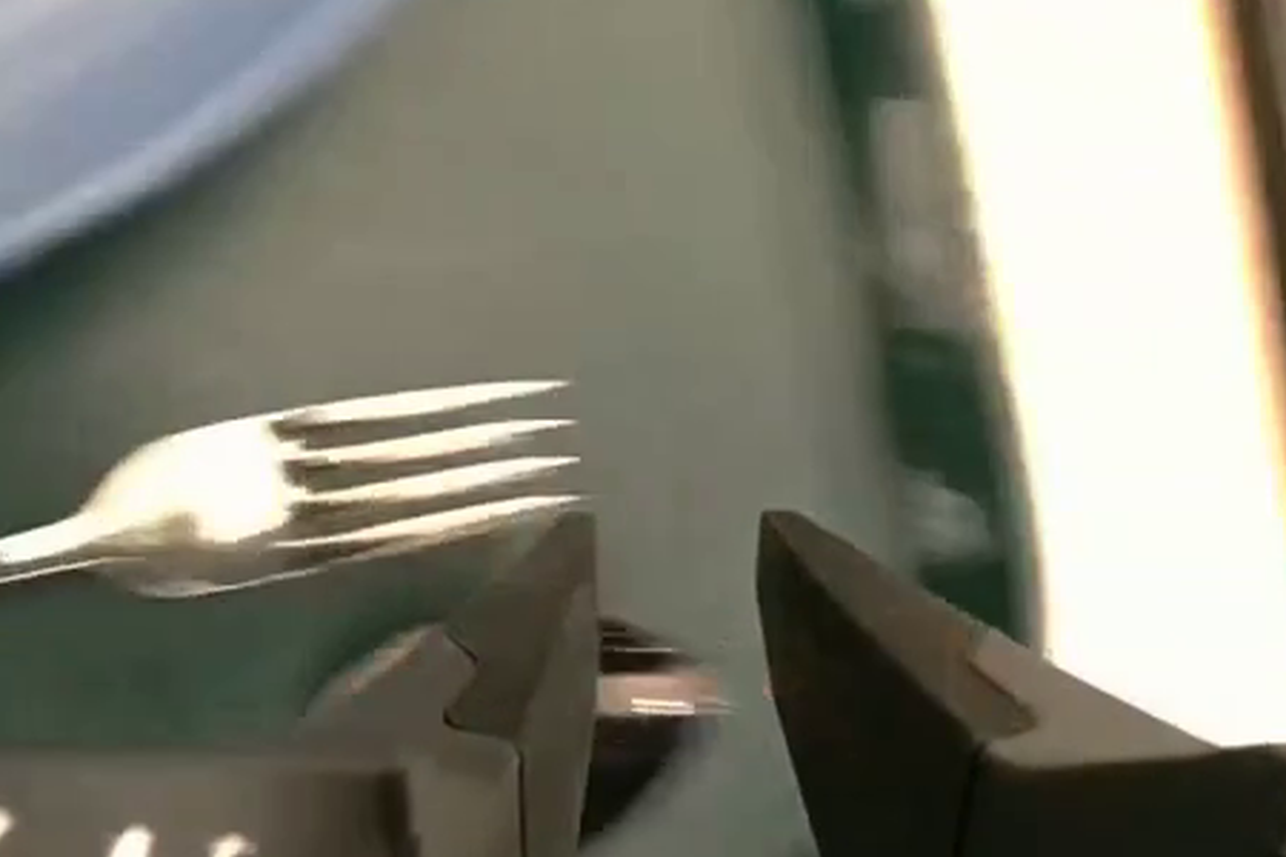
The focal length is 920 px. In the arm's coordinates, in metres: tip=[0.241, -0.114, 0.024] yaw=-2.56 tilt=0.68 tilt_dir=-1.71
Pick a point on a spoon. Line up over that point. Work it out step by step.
Spoon: at (644, 689)
Going straight down, the gripper lands at: (542, 537)
Offset right in the image ≈ 0.006 m
Offset up in the image ≈ -0.020 m
Image right, in the arm's axes = (cos(yaw), sin(yaw)) = (cos(-2.56), sin(-2.56)) = (-0.836, -0.549)
Image up, in the arm's axes = (-sin(yaw), cos(yaw)) = (0.549, -0.836)
Move = offset right × image right + offset up × image up = 0.006 × (-0.836, -0.549) + (-0.020) × (0.549, -0.836) = (-0.016, 0.013) m
Goal = tip + move = (0.241, -0.114) + (-0.016, 0.013) = (0.225, -0.101) m
Distance to move = √((-0.016)² + 0.013²) = 0.021 m
Lined up before the move (within 0.02 m)? 0.021 ≥ 0.02, so no
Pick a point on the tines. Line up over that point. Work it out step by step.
Tines: at (384, 455)
Going straight down, the gripper lands at: (542, 537)
Offset right in the image ≈ -0.025 m
Offset up in the image ≈ 0.013 m
Image right, in the arm's axes = (cos(yaw), sin(yaw)) = (cos(-2.56), sin(-2.56)) = (-0.836, -0.549)
Image up, in the arm's axes = (-sin(yaw), cos(yaw)) = (0.549, -0.836)
Move = offset right × image right + offset up × image up = -0.025 × (-0.836, -0.549) + 0.013 × (0.549, -0.836) = (0.028, 0.003) m
Goal = tip + move = (0.241, -0.114) + (0.028, 0.003) = (0.269, -0.111) m
Distance to move = √(0.028² + 0.003²) = 0.028 m
Lined up before the move (within 0.02 m)? 0.028 ≥ 0.02, so no
